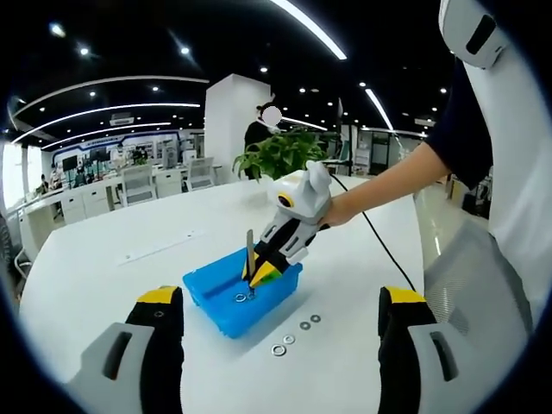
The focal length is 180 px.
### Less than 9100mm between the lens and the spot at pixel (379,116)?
yep

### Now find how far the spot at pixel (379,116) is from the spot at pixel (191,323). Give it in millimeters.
They're about 6180mm apart.

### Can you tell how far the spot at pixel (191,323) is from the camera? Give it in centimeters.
Looks like 21.2cm.

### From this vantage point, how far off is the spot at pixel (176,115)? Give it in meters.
4.579m or so.

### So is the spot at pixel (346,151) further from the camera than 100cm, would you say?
yep

